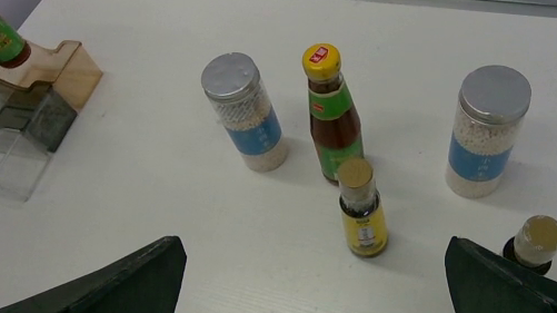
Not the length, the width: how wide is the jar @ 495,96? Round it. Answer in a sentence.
The estimated width of the jar @ 495,96 is 5 centimeters.
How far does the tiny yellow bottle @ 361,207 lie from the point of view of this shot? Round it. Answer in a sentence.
The z-distance from the camera to the tiny yellow bottle @ 361,207 is 38 centimeters.
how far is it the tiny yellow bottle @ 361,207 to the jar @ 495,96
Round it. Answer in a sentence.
distance from the tiny yellow bottle @ 361,207 to the jar @ 495,96 is roughly 15 centimeters
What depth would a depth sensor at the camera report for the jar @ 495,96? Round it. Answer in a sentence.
The distance from the camera to the jar @ 495,96 is 37 centimeters.
